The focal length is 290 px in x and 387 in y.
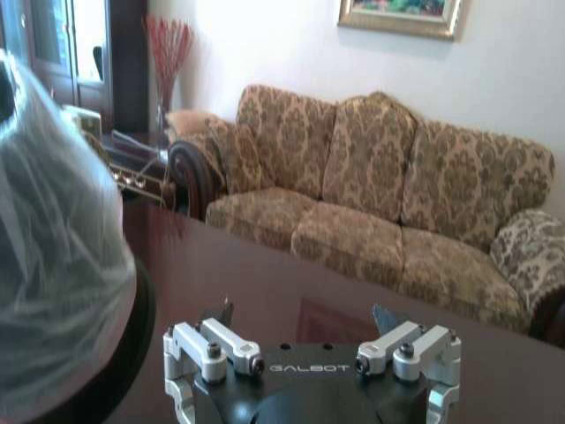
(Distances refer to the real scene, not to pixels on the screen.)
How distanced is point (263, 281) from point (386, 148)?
4.238 ft

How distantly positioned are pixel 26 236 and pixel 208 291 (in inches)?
26.28

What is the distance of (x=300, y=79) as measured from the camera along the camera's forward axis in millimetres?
2307

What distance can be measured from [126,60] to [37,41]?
38.80 inches

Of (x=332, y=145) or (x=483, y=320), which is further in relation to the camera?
(x=332, y=145)

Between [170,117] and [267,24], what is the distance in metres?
0.957

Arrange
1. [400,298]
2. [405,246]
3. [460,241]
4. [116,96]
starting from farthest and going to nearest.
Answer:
1. [116,96]
2. [460,241]
3. [405,246]
4. [400,298]

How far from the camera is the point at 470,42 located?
188.2 cm

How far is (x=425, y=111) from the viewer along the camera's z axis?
6.685 feet

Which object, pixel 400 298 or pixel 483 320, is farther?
pixel 483 320

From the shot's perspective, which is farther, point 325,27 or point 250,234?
point 325,27

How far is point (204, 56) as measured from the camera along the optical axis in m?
2.563

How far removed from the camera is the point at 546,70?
1.770 meters

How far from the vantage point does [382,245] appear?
148.1cm

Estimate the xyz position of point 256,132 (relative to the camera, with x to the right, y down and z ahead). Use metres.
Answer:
(-0.209, -0.473, 2.146)

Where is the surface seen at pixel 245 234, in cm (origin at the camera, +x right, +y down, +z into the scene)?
(-21.3, 7.4, 158.7)

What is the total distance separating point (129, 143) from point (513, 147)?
2.573m

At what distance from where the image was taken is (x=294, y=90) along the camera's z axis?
233.5cm

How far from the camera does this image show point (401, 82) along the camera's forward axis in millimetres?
2065

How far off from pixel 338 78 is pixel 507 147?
1.154 m

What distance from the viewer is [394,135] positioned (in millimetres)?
1877

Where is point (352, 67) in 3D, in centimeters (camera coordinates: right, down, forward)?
(51.4, -84.2, 216.1)

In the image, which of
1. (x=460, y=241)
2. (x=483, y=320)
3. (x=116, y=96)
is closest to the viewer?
(x=483, y=320)
